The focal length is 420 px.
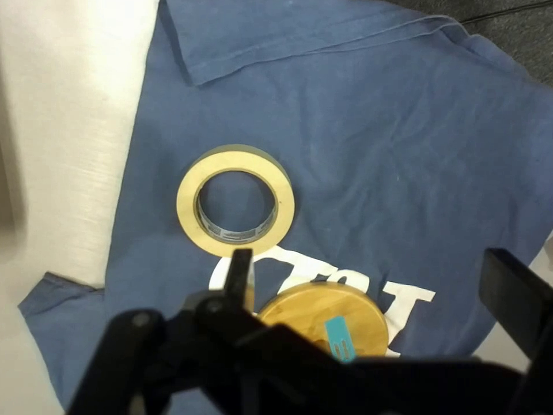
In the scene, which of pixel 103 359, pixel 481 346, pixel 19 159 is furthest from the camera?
pixel 481 346

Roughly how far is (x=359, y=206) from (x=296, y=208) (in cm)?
6.5

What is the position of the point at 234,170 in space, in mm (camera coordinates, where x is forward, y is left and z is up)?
(418, 42, 36)

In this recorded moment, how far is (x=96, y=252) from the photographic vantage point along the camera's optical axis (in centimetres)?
46.9

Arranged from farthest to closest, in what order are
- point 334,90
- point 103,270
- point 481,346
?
1. point 481,346
2. point 103,270
3. point 334,90

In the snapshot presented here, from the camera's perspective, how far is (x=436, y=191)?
42.7 cm

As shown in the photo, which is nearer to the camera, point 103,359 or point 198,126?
point 103,359

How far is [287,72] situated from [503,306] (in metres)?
0.301

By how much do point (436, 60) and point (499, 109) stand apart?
7.8 centimetres

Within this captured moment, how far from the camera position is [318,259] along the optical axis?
1.491 feet

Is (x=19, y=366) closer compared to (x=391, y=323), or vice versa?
(x=391, y=323)

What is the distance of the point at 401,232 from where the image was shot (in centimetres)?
44.5

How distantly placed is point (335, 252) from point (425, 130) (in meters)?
0.153

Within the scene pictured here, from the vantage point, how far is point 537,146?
1.347 feet

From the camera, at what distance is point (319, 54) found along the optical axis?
38.4cm

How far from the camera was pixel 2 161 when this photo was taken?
1.404 ft

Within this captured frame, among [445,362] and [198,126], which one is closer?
[445,362]

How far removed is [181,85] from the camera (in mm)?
393

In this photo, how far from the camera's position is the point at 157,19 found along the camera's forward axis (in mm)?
375

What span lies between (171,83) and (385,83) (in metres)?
0.198

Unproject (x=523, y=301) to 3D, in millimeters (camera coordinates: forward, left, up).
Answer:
(129, -76, -29)

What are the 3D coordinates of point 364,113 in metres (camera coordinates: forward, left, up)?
(0.401, -0.084, 0.089)

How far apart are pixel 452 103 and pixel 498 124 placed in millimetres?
51
